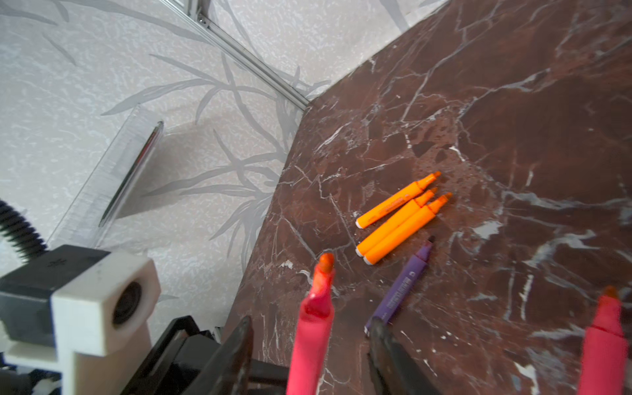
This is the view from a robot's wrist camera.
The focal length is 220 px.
Query: Any idea how far the spot at x=194, y=227 is from the spot at x=204, y=363, in cm? A rough figure will do.
Result: Around 55 centimetres, point to point.
Query: Could you estimate how far the spot at x=132, y=361 is from the camera, in cm? A rough figure will do.
Result: 13 centimetres or so.
Query: Which of the spot at x=405, y=145 and the spot at x=348, y=350 is at the greater distance from the camera?
Result: The spot at x=405, y=145, it's more distant.
Query: Between the spot at x=194, y=227 and the spot at x=405, y=95, which is further from where the shot was taken?
Result: The spot at x=194, y=227 is farther.
Query: Let me know the depth of the spot at x=345, y=88. I need it in cm. A rough figure will do.
Result: I'd estimate 56 centimetres.
Query: At what distance from the camera does the spot at x=204, y=363 appear, in cm? A rough figure will do.
Result: Roughly 14 centimetres from the viewpoint.
